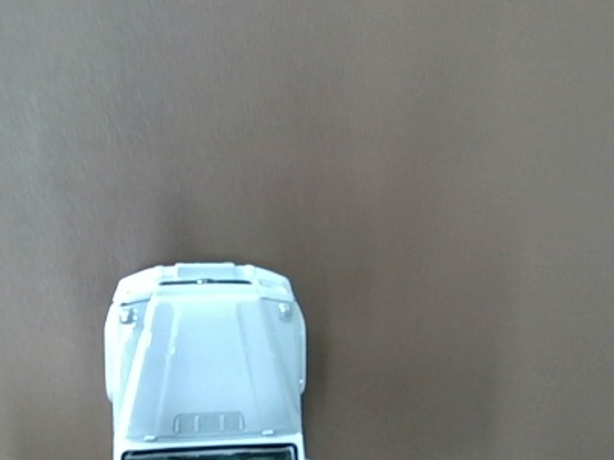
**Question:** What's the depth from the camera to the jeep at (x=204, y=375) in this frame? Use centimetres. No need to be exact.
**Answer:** Approximately 13 centimetres

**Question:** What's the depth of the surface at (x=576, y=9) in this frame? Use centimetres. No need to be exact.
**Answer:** Approximately 18 centimetres

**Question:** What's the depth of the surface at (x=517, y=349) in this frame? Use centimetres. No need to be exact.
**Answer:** Approximately 18 centimetres

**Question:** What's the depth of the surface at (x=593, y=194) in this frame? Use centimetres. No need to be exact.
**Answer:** Approximately 19 centimetres

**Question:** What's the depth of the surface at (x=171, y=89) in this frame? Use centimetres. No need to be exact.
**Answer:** Approximately 16 centimetres

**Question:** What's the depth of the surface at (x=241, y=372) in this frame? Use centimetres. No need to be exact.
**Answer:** Approximately 14 centimetres

